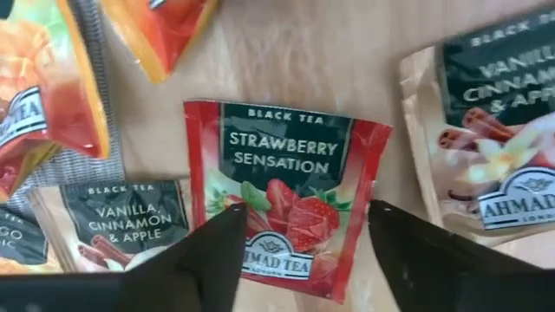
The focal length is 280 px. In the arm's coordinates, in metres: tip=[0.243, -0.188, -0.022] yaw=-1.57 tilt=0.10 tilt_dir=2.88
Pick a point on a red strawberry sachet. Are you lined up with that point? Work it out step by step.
Red strawberry sachet: at (286, 195)
Going straight down, the gripper lands at: (305, 208)
Gap right in the picture ≈ -0.007 m
Gap up in the picture ≈ 0.015 m
Picture right, in the arm's axes = (cos(yaw), sin(yaw)) = (cos(-1.57), sin(-1.57)) = (0.001, -1.000)
Picture up, in the arm's axes = (-sin(yaw), cos(yaw)) = (1.000, 0.001)
Move = gap right × picture right + gap up × picture up = -0.007 × (0.001, -1.000) + 0.015 × (1.000, 0.001) = (0.015, 0.007) m
New position = tip + move = (0.243, -0.188) + (0.015, 0.007) = (0.258, -0.181) m
Length of the move = √(0.015² + 0.007²) = 0.017 m
Lined up (within 0.02 m)? 0.017 < 0.02, so yes
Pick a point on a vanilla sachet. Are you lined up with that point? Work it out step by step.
Vanilla sachet: at (117, 223)
Going straight down, the gripper lands at: (305, 208)
Gap right in the picture ≈ -0.068 m
Gap up in the picture ≈ 0.001 m
Picture right, in the arm's axes = (cos(yaw), sin(yaw)) = (cos(-1.57), sin(-1.57)) = (0.001, -1.000)
Picture up, in the arm's axes = (-sin(yaw), cos(yaw)) = (1.000, 0.001)
Move = gap right × picture right + gap up × picture up = -0.068 × (0.001, -1.000) + 0.001 × (1.000, 0.001) = (0.001, 0.068) m
New position = tip + move = (0.243, -0.188) + (0.001, 0.068) = (0.244, -0.120) m
Length of the move = √(0.001² + 0.068²) = 0.068 m
Lined up (within 0.02 m)? 0.068 ≥ 0.02, so no
